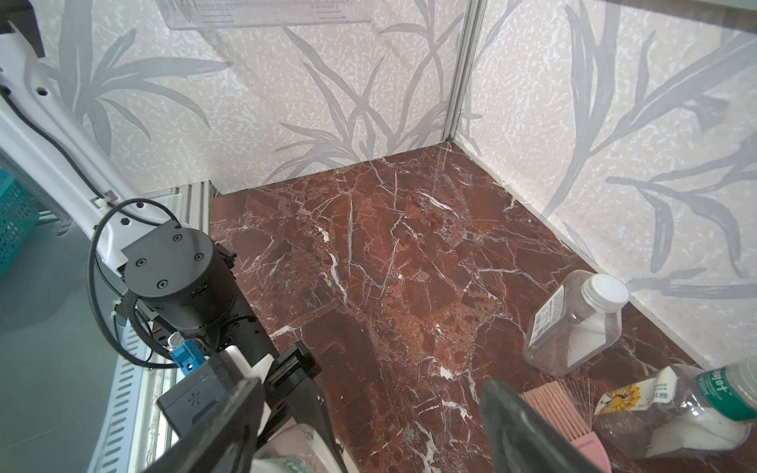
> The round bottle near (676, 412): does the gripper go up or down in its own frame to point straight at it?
down
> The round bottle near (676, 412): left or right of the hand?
right
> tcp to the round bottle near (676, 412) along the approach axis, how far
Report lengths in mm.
109
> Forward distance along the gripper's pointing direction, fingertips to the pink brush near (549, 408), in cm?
17.1
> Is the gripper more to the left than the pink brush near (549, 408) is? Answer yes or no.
Yes.
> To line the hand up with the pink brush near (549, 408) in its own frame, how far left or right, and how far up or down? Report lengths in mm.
248 right / 273 down
